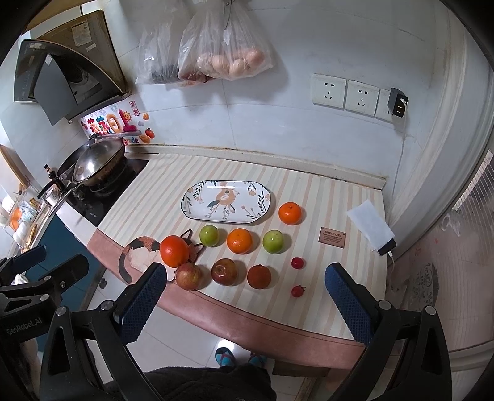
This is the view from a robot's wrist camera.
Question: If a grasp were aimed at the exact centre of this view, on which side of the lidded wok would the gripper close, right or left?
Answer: Right

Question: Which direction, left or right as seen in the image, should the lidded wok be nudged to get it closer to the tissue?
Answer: Right

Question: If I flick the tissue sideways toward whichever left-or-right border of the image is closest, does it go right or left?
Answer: Right

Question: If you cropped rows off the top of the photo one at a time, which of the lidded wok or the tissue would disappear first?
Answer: The lidded wok

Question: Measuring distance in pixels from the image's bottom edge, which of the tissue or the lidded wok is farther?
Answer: The lidded wok

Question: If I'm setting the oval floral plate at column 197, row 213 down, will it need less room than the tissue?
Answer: No

